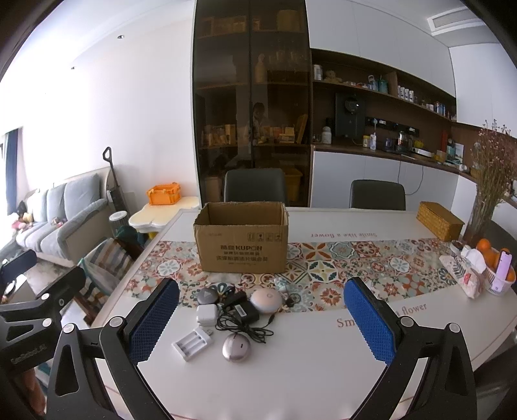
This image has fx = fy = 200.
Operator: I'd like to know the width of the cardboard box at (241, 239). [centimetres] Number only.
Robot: 23
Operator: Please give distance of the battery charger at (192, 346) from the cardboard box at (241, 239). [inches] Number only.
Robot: 11
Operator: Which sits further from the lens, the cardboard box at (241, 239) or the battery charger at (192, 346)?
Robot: cardboard box
